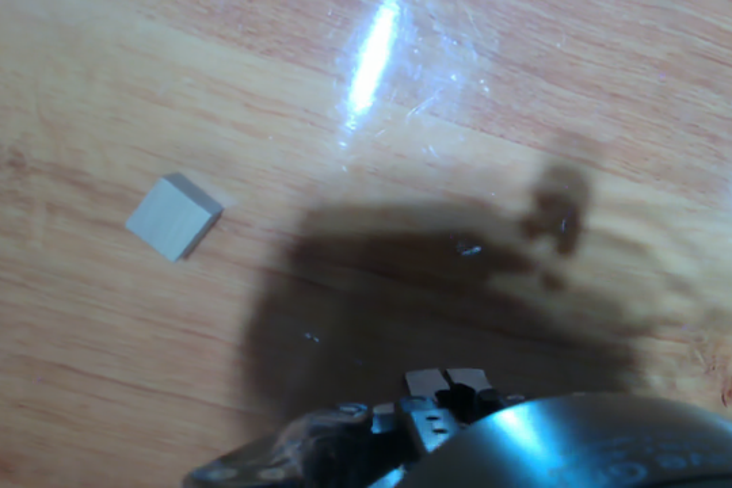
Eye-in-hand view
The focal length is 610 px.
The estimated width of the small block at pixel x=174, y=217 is 3.1 cm.
